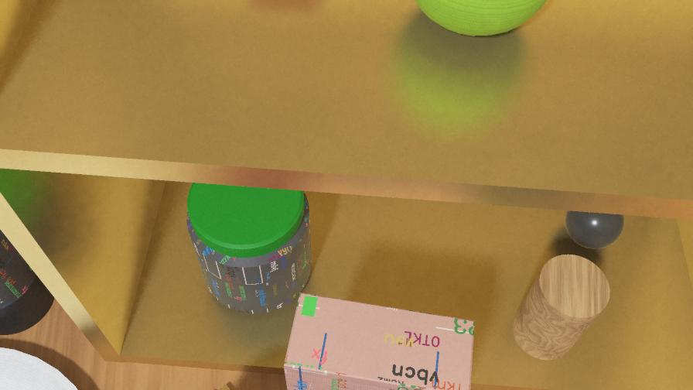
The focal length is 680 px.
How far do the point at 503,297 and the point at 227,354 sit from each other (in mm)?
206

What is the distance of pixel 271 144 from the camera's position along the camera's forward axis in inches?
10.93

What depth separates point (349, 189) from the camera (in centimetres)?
27.9

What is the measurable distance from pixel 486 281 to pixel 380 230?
9.1cm

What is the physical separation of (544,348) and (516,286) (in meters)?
0.06

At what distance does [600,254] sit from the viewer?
52.7 centimetres

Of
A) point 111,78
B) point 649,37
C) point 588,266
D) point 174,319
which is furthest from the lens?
point 174,319

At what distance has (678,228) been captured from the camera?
0.54m

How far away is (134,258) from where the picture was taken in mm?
491

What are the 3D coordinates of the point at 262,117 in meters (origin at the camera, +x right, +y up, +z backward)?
(-0.035, 0.033, -0.285)

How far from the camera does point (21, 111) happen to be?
284 mm

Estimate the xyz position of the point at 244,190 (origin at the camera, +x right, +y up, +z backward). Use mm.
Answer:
(-65, 3, -434)

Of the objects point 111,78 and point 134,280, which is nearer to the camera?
point 111,78

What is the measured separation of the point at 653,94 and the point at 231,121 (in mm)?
185

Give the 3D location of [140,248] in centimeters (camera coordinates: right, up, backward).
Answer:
(-15.3, -3.9, -50.2)

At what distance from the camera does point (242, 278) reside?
0.44 m

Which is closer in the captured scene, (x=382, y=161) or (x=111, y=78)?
(x=382, y=161)

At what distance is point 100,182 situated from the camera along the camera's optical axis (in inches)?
16.37

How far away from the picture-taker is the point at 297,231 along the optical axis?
17.21 inches

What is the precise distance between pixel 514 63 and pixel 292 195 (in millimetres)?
179

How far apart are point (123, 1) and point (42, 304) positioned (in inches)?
10.63

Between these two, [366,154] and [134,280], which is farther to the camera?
[134,280]

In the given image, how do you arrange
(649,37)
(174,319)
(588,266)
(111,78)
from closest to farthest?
(111,78)
(649,37)
(588,266)
(174,319)
